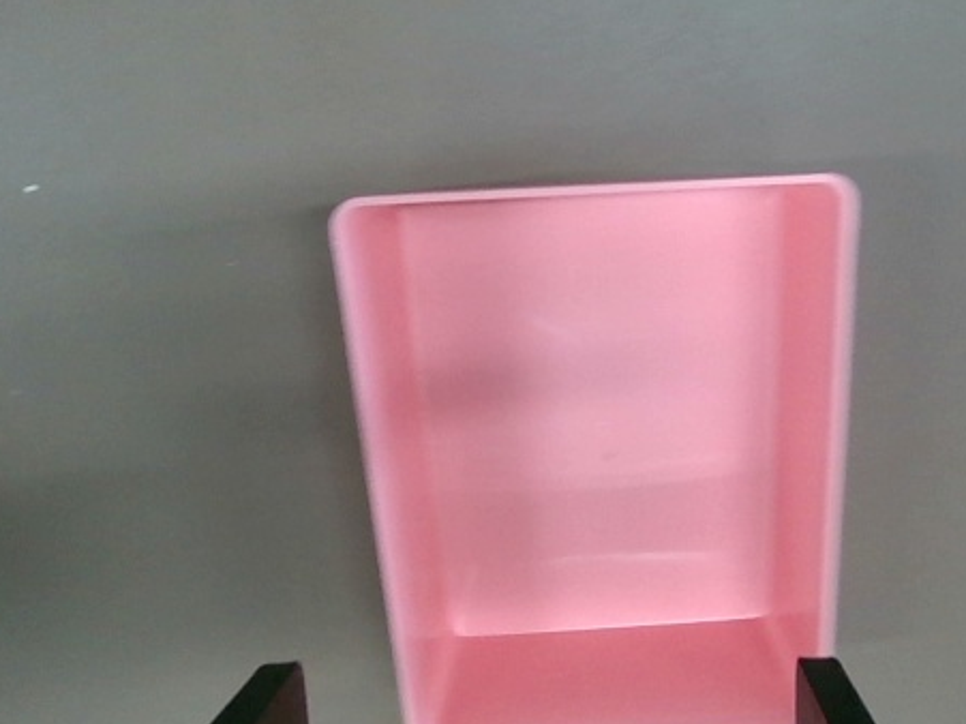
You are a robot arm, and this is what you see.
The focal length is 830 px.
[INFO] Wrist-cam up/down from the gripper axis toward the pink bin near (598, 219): Up
